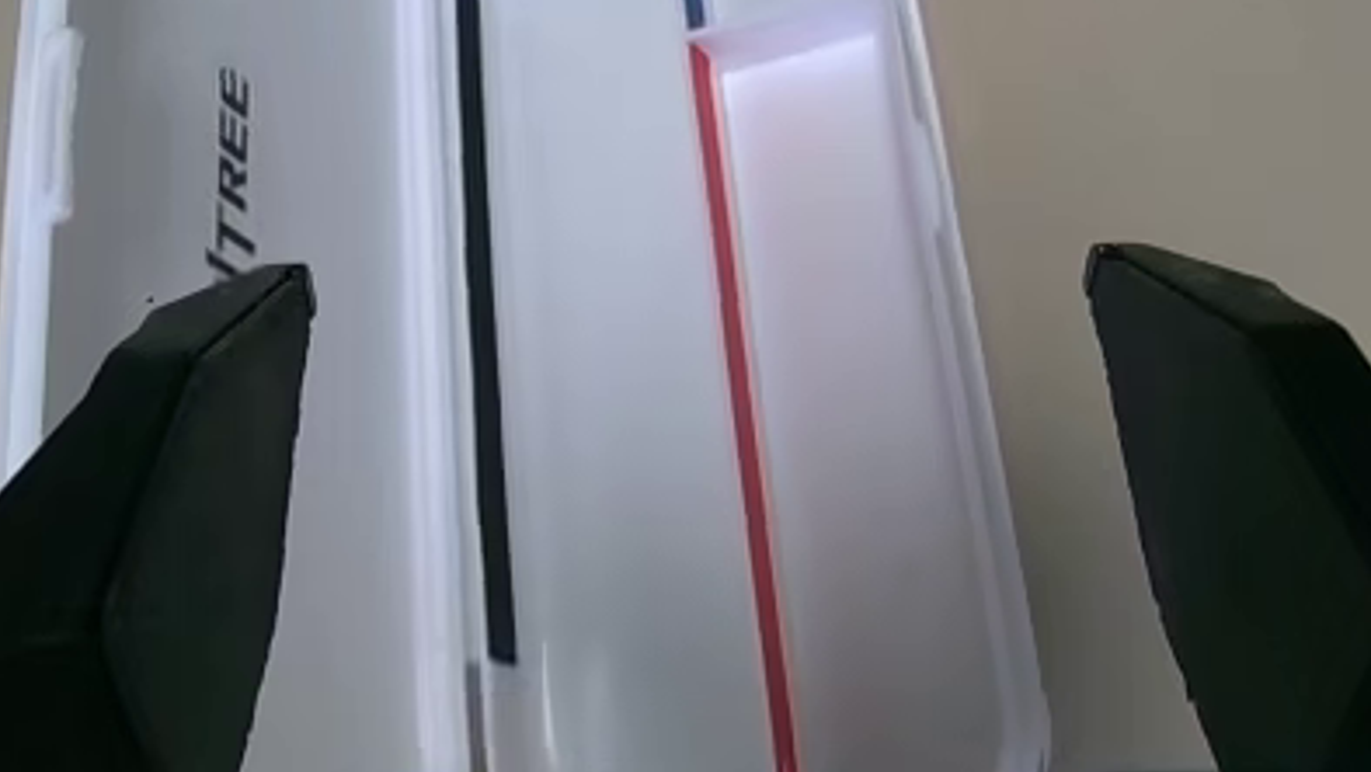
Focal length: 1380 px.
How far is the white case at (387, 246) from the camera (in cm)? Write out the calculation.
Real size ≈ 14.7 cm
Edges: (1, 298), (949, 172)
Size in the image = √((949 − 1)² + (298 − 172)²) = 956 px
Distance from the camera = focal length × real size ÷ size in the image = 1380 × 14.7 ÷ 956 = 21.2 cm
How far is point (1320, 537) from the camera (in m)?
0.083
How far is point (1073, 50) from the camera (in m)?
0.232
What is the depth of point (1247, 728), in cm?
9.1
